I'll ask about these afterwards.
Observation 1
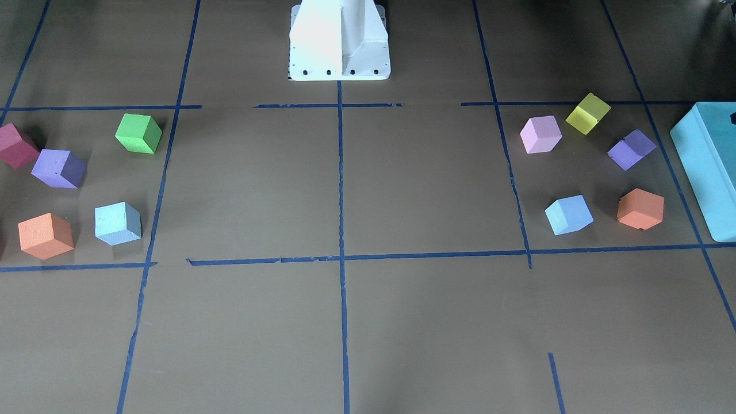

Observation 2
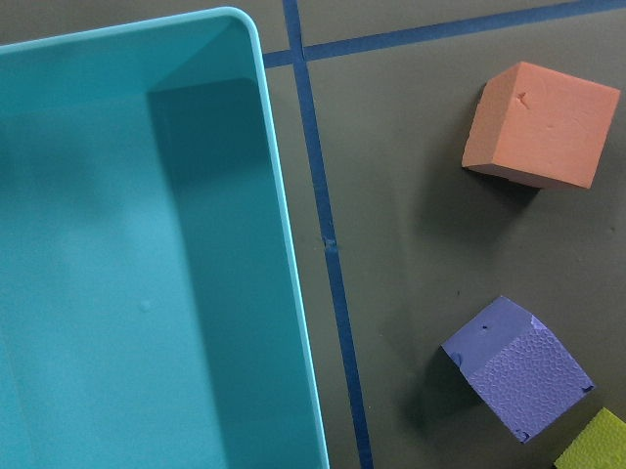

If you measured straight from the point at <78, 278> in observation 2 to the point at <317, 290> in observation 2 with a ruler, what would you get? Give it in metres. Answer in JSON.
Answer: {"result_m": 0.176}
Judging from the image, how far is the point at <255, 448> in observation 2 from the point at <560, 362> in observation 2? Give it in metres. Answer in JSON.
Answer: {"result_m": 0.230}
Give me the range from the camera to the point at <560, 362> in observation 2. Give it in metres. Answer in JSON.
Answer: {"result_m": 0.289}
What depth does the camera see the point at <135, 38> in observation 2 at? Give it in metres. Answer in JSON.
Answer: {"result_m": 0.227}
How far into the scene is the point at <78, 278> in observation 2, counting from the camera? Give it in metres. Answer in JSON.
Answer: {"result_m": 0.335}
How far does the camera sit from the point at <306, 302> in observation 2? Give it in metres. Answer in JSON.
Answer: {"result_m": 0.341}
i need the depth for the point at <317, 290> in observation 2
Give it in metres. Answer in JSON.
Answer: {"result_m": 0.340}
